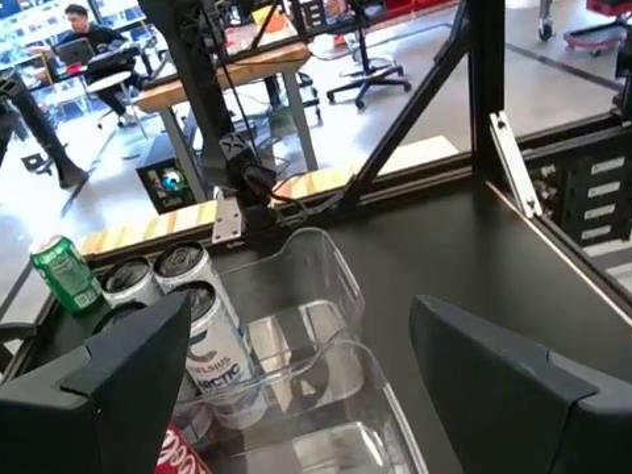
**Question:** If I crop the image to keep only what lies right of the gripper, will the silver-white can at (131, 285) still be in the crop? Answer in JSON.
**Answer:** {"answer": "no"}

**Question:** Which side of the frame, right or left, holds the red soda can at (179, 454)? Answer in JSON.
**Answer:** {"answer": "left"}

